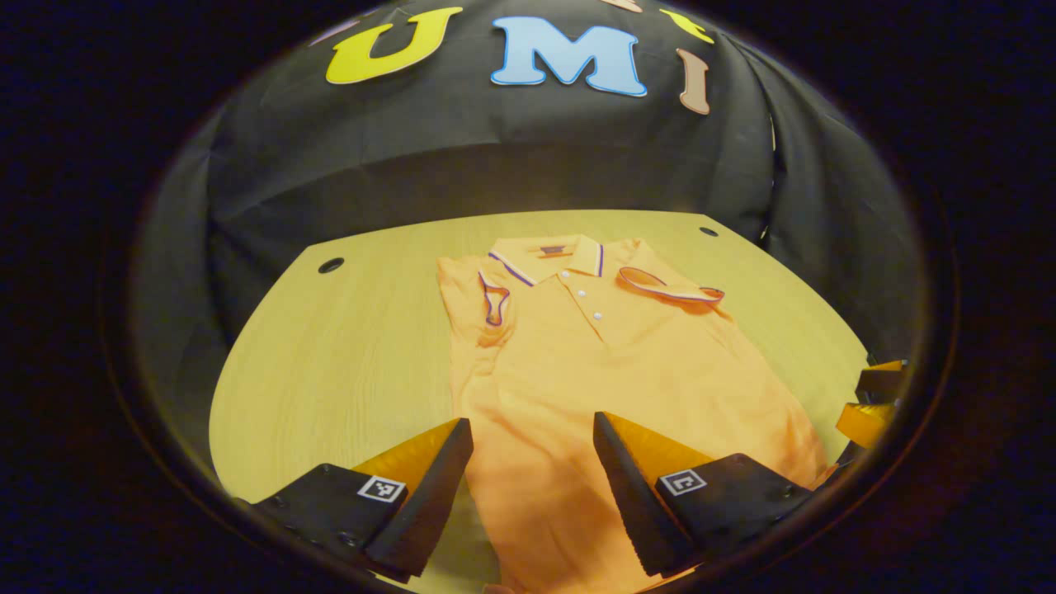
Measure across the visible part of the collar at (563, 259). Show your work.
True span ≈ 14.8 cm
Edges: (502, 263), (603, 257)
Apparent span = √((603 - 502)² + (263 - 257)²) = 101 px
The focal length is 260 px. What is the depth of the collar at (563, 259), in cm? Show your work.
Depth = focal length × true span / apparent span = 260 × 14.8 / 101 = 38.1 cm
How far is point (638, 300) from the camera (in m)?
0.29
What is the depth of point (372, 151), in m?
0.43
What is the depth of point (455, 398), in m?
0.20
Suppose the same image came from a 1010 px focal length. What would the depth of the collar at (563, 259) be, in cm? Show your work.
Depth = focal length × true span / apparent span = 1010 × 14.8 / 101 = 148.0 cm
